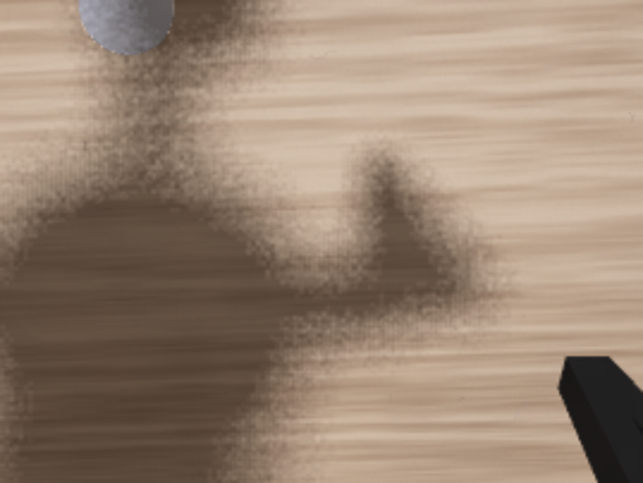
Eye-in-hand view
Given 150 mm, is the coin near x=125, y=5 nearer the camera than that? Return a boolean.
false
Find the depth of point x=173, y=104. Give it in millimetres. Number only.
226
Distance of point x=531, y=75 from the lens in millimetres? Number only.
229
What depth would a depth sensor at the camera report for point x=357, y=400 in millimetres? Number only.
280
